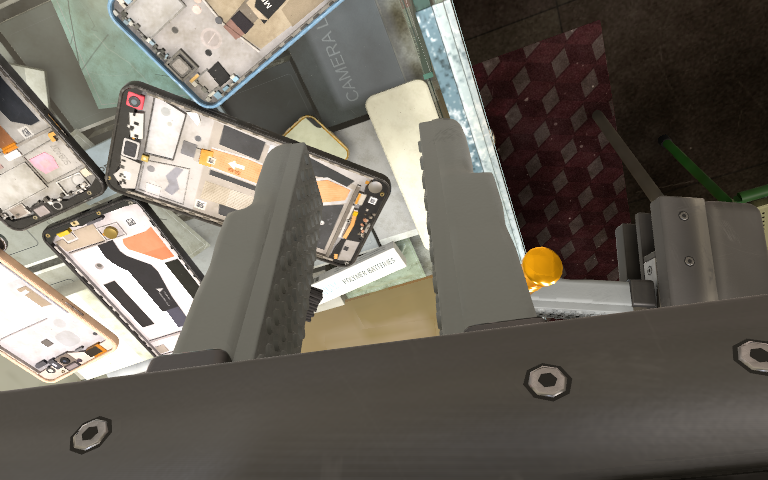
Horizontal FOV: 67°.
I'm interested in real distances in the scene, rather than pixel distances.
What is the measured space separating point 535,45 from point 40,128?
111.7cm

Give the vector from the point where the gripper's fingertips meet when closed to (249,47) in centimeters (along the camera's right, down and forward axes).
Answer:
(-6.6, -8.1, 15.0)

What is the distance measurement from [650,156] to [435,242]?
146.9 centimetres

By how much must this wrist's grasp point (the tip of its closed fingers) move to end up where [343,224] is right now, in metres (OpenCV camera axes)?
(-0.022, 0.010, 0.214)

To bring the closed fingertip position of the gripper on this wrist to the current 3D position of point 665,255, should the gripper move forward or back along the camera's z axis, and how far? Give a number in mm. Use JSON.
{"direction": "forward", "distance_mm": 96}

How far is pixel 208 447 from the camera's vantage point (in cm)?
6.0

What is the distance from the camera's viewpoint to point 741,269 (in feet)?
0.805

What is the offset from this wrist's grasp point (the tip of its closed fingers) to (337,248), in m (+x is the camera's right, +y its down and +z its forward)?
(-0.026, 0.025, 0.225)

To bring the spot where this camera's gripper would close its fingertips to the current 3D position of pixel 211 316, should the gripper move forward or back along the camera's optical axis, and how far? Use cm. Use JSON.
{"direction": "back", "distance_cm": 5.5}

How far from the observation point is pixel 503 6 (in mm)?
1200

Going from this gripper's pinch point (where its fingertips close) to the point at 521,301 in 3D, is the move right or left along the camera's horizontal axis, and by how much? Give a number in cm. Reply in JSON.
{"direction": "right", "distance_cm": 2.5}

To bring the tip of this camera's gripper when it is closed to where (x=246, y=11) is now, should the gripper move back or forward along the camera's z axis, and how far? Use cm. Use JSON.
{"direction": "forward", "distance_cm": 13.9}

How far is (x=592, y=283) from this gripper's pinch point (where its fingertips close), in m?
0.145

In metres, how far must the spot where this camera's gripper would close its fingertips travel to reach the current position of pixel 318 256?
0.233

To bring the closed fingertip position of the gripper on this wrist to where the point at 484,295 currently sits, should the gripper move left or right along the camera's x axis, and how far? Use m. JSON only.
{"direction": "right", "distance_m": 0.019}

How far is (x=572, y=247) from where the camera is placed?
61.87 inches

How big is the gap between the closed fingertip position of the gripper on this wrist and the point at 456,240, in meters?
0.056

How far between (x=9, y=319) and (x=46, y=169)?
0.140 m

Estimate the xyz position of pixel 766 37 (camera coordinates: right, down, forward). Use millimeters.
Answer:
(823, -435, 1238)

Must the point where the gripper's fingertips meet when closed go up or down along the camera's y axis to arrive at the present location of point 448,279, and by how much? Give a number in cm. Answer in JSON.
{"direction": "down", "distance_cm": 2.6}
